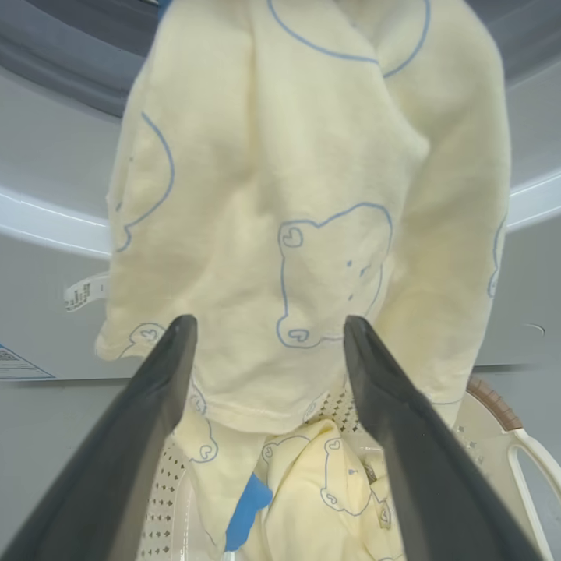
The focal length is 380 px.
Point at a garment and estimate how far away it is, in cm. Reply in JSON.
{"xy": [310, 181], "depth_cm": 14.0}
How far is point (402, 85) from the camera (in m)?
0.137
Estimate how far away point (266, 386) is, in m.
0.199
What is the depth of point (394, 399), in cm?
7.7
